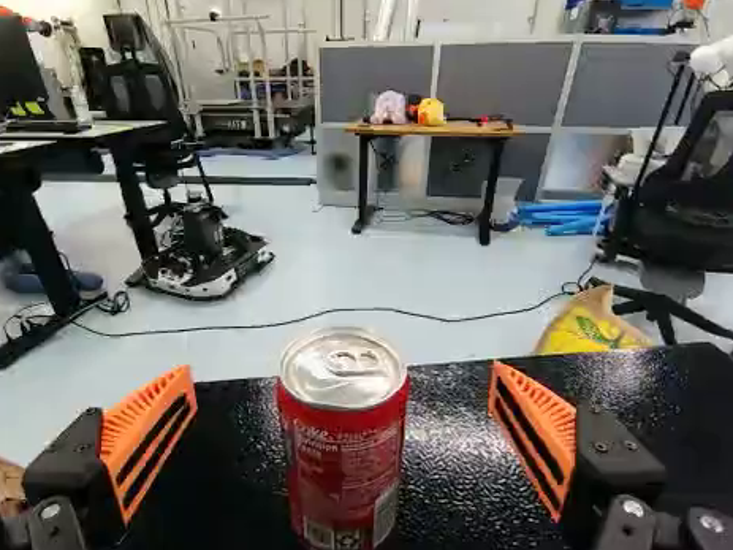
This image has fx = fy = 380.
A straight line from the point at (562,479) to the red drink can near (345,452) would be 0.08 m long.
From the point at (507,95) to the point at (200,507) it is 3.04 m.
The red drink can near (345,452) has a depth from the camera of 0.15 m.
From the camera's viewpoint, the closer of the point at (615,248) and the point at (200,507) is the point at (200,507).
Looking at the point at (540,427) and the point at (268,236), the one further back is the point at (268,236).
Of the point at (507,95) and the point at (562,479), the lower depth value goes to the point at (562,479).
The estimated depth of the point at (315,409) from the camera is 0.14 m.
